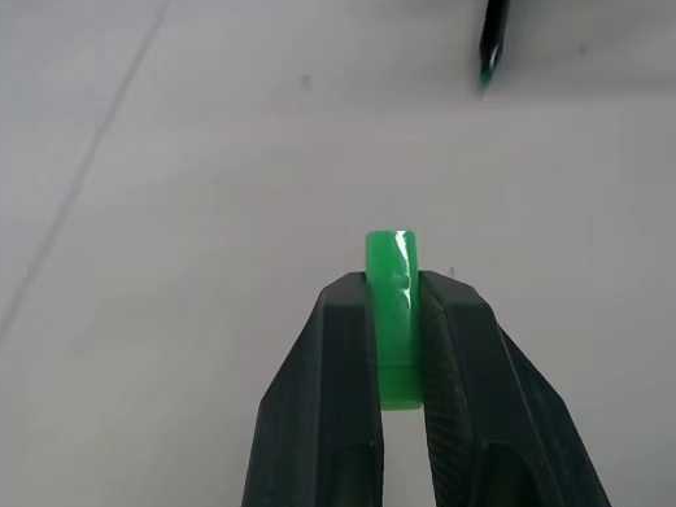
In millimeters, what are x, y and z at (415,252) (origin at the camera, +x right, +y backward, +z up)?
(15, -95, 0)

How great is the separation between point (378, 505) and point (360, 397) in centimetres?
1.4

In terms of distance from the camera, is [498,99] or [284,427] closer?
[284,427]

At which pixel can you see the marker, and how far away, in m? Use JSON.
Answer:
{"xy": [497, 14], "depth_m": 0.211}

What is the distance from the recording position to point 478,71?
0.652 ft

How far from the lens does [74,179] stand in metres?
0.227

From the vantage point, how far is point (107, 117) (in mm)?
246

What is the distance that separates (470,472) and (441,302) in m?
0.027

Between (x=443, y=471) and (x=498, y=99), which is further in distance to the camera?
(x=498, y=99)

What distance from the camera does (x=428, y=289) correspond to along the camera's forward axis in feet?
0.288

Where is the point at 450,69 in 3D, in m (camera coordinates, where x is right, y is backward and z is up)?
(0.045, -0.203, 0.074)

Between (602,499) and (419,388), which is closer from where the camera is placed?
(602,499)

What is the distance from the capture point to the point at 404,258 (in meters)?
0.094

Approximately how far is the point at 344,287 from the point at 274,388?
0.083 feet

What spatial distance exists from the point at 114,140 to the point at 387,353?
0.645ft

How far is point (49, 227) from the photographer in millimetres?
214

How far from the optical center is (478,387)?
6.5cm

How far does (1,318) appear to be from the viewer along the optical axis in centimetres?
19.3

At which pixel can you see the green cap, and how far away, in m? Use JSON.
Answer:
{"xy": [392, 311], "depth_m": 0.090}
